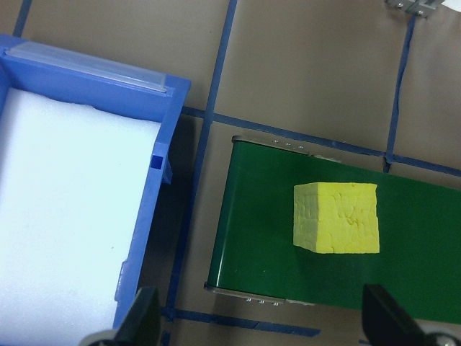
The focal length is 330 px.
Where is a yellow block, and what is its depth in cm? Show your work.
Position in the image: (336, 218)
Endpoints: (293, 218), (377, 218)
Span in pixels = 377 - 293 = 84 px
Actual span ≈ 8.1 cm
Depth = focal length × actual span / span in pixels = 330 × 8.1 / 84 = 31.8 cm
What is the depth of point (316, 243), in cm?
29.9
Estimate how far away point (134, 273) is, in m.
0.27
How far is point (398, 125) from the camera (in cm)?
45.3
